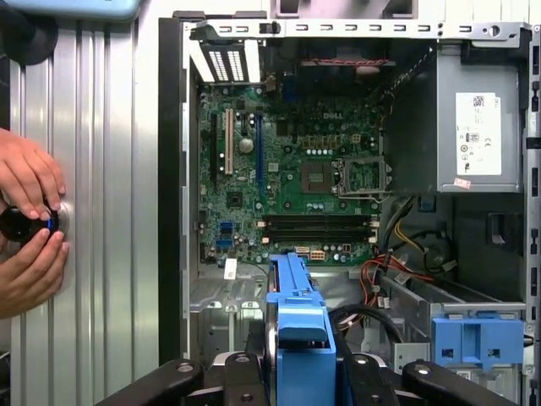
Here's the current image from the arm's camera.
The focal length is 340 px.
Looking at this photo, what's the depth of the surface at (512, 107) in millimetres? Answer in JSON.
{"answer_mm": 312}
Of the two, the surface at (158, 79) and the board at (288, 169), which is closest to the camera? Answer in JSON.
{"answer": "surface at (158, 79)"}
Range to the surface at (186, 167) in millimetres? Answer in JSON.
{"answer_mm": 302}
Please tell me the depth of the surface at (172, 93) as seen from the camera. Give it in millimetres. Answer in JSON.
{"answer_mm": 296}
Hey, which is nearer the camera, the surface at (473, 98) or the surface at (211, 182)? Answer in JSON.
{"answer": "surface at (473, 98)"}
